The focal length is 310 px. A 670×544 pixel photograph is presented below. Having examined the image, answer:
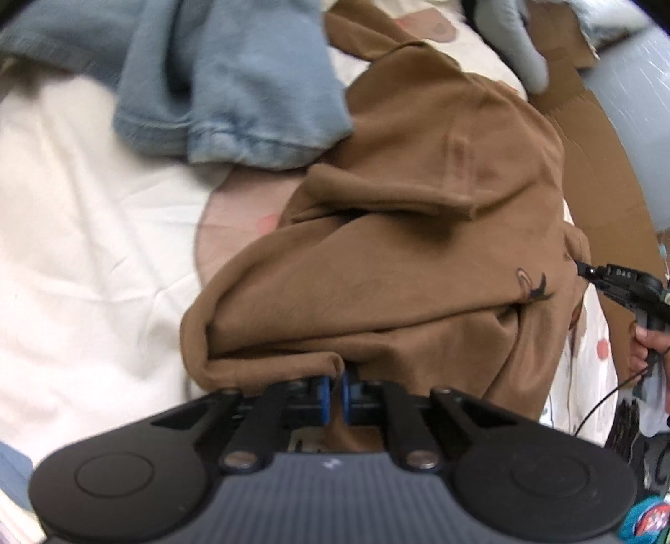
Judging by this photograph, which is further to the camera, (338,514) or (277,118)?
(277,118)

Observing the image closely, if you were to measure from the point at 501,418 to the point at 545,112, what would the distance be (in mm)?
807

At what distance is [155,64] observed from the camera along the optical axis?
0.388 ft

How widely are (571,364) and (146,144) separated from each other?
2.062ft

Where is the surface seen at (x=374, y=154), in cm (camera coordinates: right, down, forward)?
(2.6, -8.7, 18.2)

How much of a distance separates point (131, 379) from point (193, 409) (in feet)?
0.239

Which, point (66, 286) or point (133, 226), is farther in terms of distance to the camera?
point (133, 226)

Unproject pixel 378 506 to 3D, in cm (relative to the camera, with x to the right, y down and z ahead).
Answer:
(0.8, 4.0, 4.8)

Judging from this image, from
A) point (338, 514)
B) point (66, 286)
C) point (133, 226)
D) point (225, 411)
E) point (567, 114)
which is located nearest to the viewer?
point (338, 514)

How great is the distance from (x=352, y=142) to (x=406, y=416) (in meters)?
0.168

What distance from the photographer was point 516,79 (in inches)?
16.46

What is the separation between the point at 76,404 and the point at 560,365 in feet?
1.804

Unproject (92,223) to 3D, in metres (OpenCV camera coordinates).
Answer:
(-0.132, -0.038, 0.130)

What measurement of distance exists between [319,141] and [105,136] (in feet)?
0.453

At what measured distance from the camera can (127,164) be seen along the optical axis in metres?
0.144

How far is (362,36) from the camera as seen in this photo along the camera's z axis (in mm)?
229

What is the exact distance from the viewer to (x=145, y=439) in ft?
0.205

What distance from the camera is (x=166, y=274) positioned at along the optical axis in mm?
152

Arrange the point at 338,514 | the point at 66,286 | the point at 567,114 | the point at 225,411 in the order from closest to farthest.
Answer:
the point at 338,514
the point at 225,411
the point at 66,286
the point at 567,114

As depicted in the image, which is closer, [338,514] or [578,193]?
[338,514]

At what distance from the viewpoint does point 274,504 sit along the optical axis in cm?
4.8

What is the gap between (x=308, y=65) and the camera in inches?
6.53

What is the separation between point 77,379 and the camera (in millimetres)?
112
